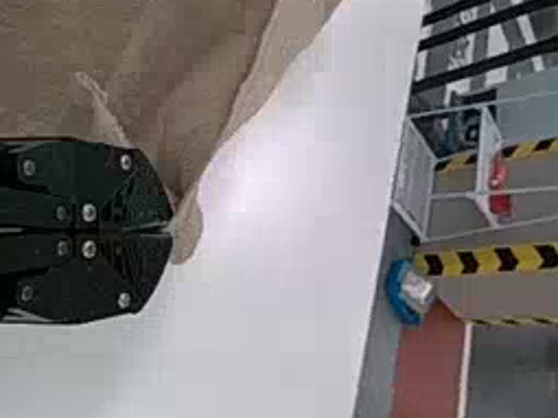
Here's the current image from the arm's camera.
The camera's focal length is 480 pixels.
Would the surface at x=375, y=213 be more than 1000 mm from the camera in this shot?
no
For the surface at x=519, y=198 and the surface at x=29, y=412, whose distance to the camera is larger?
the surface at x=519, y=198
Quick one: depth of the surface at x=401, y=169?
2358 mm
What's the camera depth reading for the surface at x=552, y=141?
2301 mm
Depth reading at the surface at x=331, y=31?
627 mm
